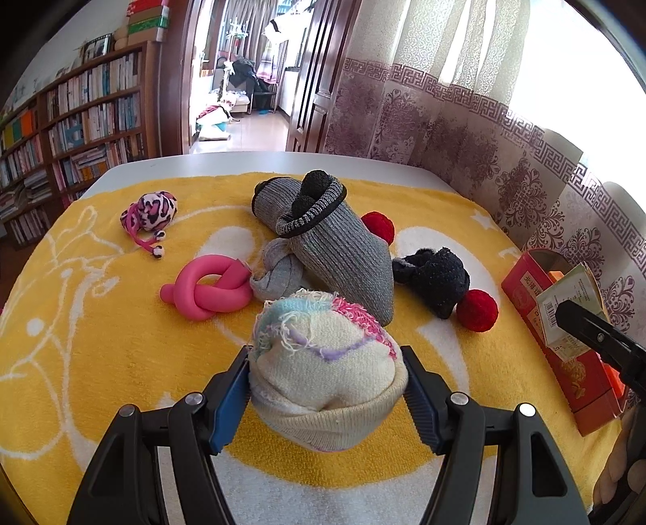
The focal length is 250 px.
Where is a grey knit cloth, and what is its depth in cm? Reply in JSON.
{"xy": [328, 238], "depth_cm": 14.7}
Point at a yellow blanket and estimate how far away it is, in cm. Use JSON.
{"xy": [153, 352], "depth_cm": 13.4}
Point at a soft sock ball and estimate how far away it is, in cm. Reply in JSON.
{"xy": [328, 374], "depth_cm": 8.2}
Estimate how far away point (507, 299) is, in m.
0.25
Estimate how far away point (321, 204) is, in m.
0.14
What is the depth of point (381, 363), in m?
0.09
